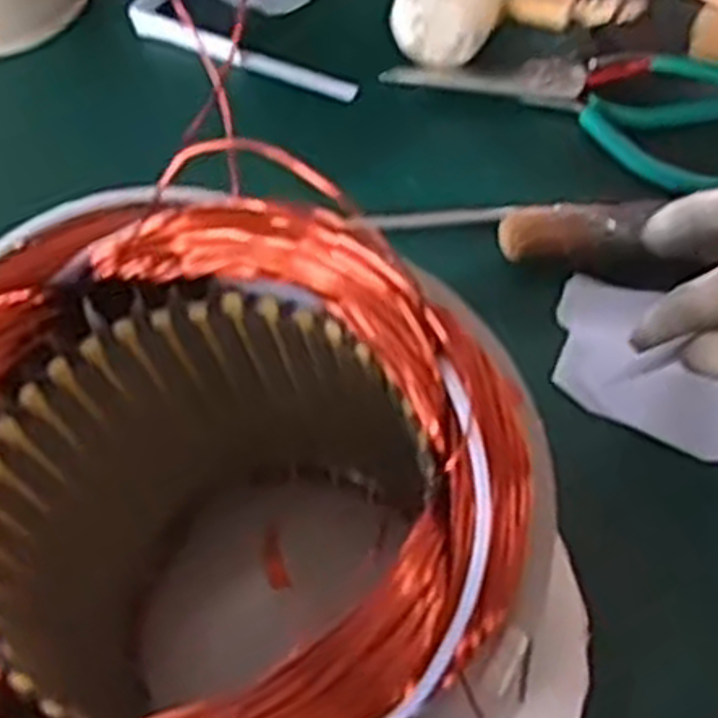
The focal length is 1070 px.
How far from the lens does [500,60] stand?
0.469 metres

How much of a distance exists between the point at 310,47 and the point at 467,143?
8.3 cm

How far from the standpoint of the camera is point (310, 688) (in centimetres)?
19.6

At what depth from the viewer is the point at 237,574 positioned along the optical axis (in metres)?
0.382

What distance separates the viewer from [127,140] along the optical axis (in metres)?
0.554

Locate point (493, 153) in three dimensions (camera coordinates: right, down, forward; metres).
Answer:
(0.062, -0.093, 0.480)

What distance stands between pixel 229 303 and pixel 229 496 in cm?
12.7

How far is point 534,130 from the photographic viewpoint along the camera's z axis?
47.0 cm

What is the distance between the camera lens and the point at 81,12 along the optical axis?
53.5cm

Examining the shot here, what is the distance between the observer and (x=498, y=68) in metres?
0.468

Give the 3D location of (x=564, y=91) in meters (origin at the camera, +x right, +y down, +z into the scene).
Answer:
(0.091, -0.117, 0.462)

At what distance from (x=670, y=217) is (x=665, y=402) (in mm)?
71

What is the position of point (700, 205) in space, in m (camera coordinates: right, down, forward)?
(0.118, -0.053, 0.360)

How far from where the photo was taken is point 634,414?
1.307 feet

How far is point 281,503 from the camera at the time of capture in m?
0.384
